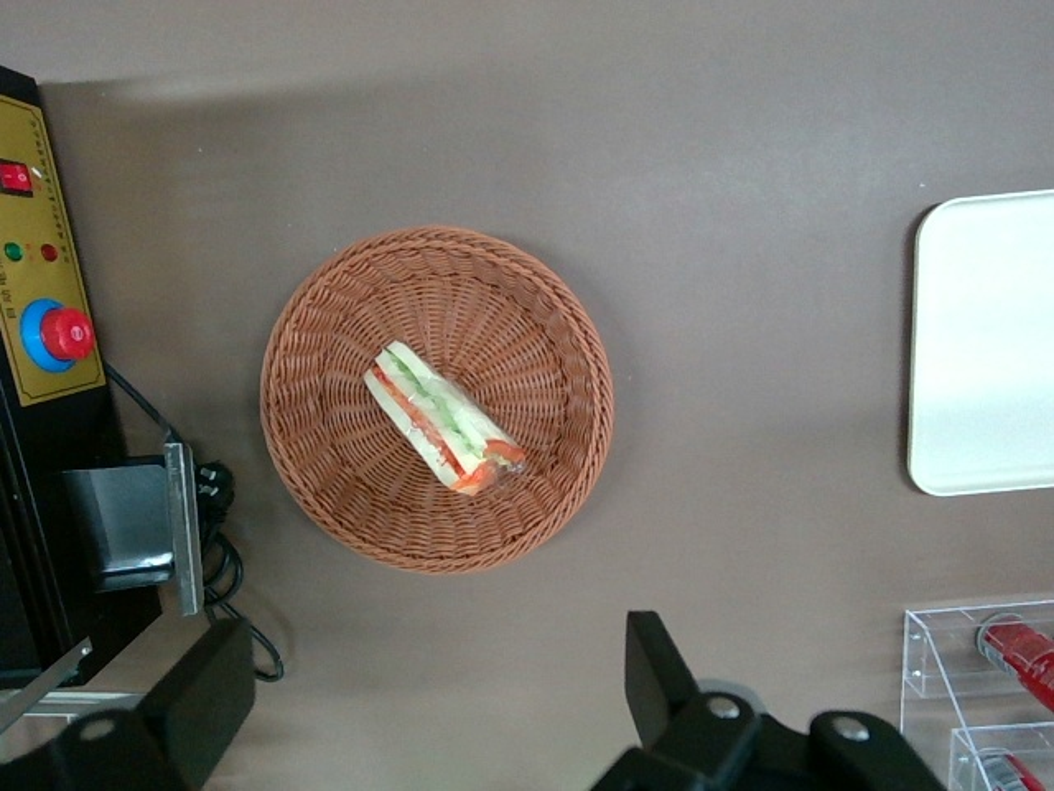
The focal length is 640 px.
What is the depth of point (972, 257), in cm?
55.0
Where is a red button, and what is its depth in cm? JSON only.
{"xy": [51, 330], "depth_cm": 50.4}
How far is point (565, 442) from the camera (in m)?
0.567
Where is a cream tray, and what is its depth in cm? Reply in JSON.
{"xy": [988, 346], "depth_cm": 56.6}
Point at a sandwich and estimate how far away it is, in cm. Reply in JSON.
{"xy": [447, 419], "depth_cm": 48.9}
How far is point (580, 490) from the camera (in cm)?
54.1
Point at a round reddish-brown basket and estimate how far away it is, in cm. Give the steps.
Position in the image: (330, 478)
Endpoints: (261, 400), (613, 400)
Size in the image = 613 - 261 = 352 px
Physical size: about 29.3 cm
Distance from the camera = focal length * physical size / size in the image = 640 * 29.3 / 352 = 53.3 cm
